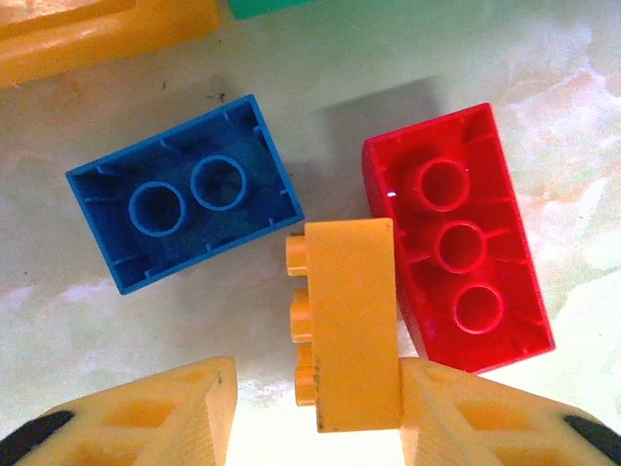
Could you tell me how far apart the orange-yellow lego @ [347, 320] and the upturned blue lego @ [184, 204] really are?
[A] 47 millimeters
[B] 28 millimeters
[A] 47 millimeters
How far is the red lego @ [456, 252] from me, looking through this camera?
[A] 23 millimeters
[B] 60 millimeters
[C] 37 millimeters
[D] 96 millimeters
[D] 96 millimeters
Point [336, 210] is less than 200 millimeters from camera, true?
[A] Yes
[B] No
[A] Yes
